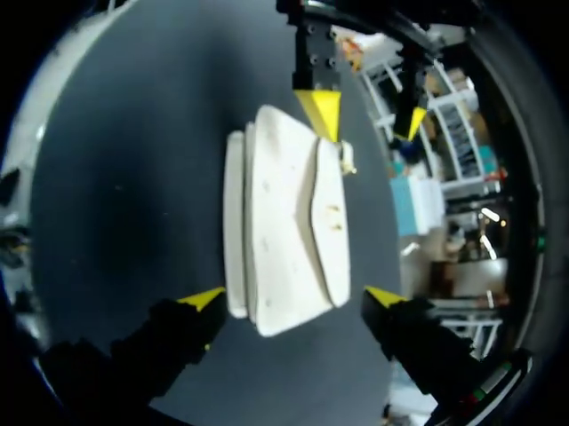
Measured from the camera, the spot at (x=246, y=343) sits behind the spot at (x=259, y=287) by 4.0 cm.
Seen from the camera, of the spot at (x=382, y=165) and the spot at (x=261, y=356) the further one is the spot at (x=382, y=165).
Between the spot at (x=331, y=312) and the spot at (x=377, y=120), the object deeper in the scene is the spot at (x=377, y=120).
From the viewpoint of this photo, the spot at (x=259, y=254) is 14.0 cm away.
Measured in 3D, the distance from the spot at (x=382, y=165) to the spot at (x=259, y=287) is 47.0 cm.
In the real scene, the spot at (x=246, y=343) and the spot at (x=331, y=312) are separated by 14.2 cm, point to point.
